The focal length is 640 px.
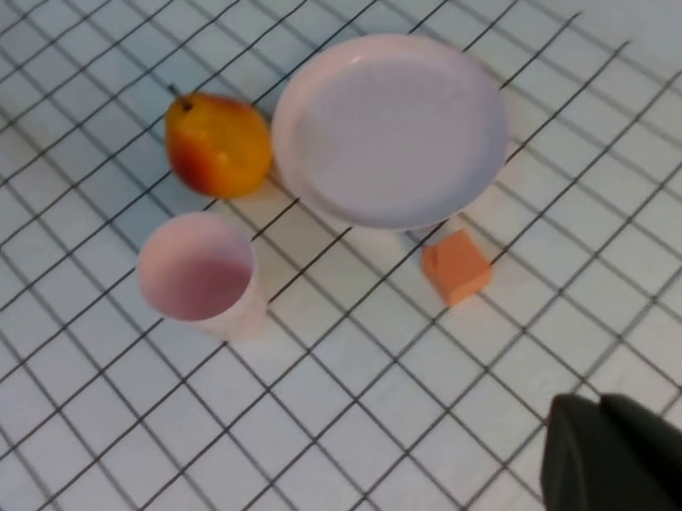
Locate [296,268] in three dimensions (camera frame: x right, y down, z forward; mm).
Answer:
(-26, 4, 470)

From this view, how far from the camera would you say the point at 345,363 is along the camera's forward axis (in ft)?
1.449

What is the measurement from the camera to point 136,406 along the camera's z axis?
445 millimetres

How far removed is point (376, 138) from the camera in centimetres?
49.9

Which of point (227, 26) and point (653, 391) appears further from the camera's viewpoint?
point (227, 26)

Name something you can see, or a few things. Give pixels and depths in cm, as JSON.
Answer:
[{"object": "cup", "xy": [200, 272], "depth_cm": 44.3}]

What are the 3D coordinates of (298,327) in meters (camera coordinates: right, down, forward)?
(-0.024, 0.046, 0.454)

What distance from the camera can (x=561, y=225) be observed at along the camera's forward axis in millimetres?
470

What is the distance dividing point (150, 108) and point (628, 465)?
0.510 m

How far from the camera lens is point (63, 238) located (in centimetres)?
49.8

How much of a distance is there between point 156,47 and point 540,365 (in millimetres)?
405

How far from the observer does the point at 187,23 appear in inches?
22.13

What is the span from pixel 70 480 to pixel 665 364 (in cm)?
40.2

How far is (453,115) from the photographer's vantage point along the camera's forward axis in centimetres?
50.3

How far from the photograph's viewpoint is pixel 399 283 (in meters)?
0.458

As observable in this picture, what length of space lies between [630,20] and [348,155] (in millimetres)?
254

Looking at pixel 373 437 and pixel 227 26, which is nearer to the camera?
pixel 373 437
